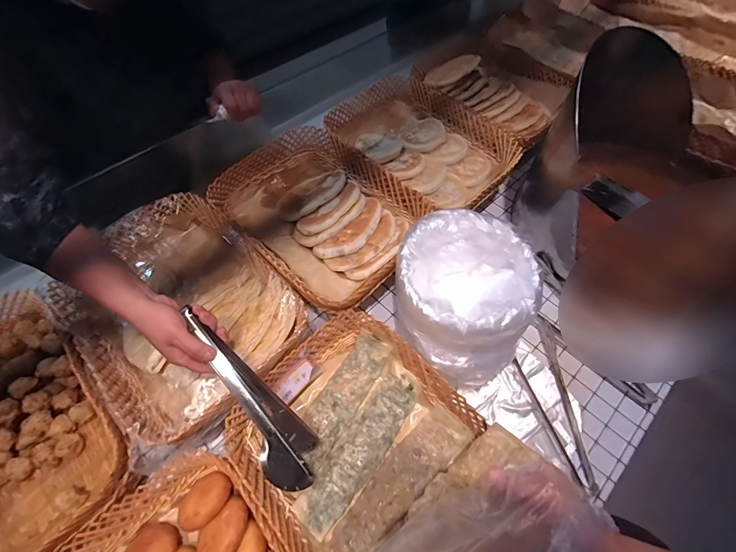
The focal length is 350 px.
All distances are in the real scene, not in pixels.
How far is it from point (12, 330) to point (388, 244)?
660 millimetres

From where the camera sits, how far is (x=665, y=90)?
834 millimetres

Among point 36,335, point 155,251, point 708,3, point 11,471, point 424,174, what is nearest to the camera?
point 11,471

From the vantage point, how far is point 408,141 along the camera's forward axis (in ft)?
2.86

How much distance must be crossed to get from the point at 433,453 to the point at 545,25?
1346 mm

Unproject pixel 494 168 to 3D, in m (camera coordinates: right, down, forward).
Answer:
(0.303, -0.259, 0.851)

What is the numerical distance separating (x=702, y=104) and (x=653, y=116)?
0.18m

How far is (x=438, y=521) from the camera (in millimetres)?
362

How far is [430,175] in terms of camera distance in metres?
0.80

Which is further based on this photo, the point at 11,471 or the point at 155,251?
the point at 155,251

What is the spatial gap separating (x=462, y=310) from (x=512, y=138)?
0.47 metres

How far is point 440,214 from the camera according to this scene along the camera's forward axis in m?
0.60

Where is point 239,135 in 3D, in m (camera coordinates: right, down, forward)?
(-0.282, -0.310, 0.781)

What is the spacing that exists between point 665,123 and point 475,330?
875 millimetres

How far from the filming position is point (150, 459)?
521 mm

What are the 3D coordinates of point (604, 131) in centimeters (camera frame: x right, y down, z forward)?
(64.2, -39.4, 96.3)

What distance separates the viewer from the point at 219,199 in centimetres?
73.0

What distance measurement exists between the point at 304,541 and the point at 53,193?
557 mm

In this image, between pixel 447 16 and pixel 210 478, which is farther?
pixel 447 16

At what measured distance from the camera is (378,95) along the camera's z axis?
93.6 cm

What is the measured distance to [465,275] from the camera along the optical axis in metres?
0.62

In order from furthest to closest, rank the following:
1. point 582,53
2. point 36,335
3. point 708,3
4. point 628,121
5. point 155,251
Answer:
point 708,3, point 582,53, point 628,121, point 155,251, point 36,335

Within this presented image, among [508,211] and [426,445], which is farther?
[508,211]
